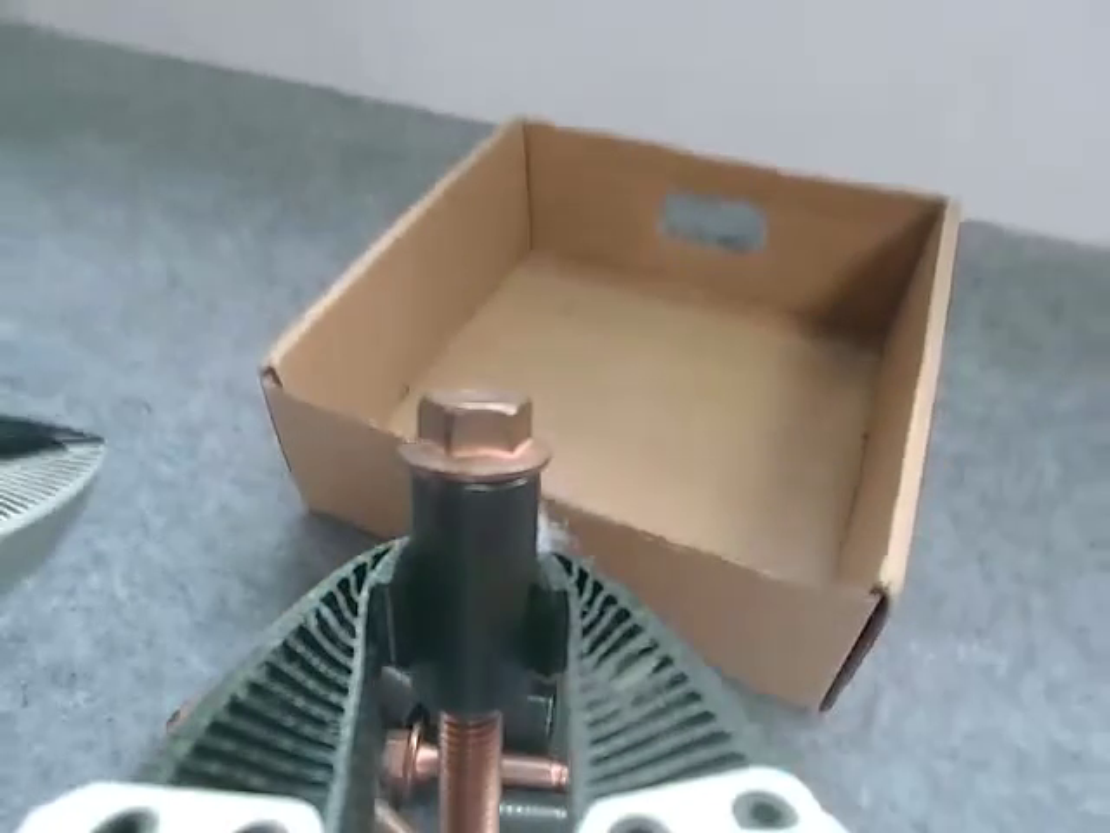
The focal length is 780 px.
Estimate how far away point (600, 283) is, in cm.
38.7
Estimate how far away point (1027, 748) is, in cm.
23.2
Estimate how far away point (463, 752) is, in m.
0.123
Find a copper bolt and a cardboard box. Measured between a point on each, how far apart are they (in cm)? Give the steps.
Copper bolt: at (469, 741), depth ≈ 12.2 cm
Cardboard box: at (718, 328), depth ≈ 36.4 cm
Difference in the image plane ≈ 12.5 cm
Depth difference = 36.4 - 12.2 = 24.2 cm
Total distance = √(difference in the image plane² + depth difference²) = √(12.5² + 24.2²) = 27.2 cm
